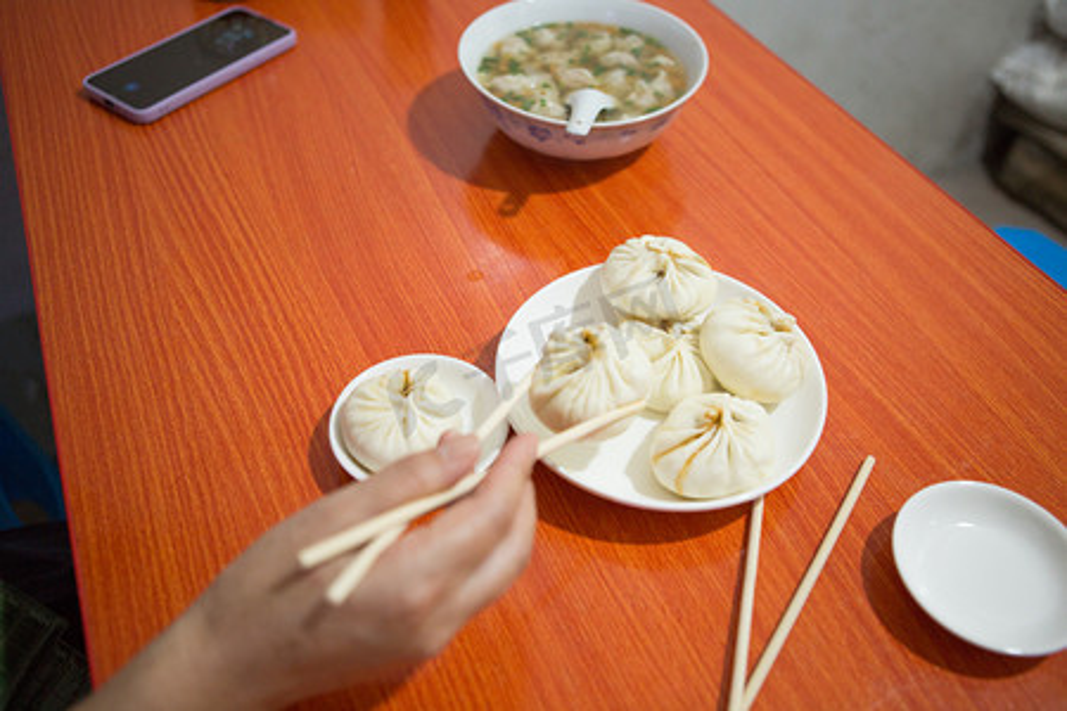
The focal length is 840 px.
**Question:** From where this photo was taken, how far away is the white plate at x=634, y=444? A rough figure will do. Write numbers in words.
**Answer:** fifty-six centimetres

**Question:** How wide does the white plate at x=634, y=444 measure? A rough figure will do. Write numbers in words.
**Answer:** twenty-two centimetres

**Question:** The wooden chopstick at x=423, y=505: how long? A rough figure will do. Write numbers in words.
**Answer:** eighteen centimetres

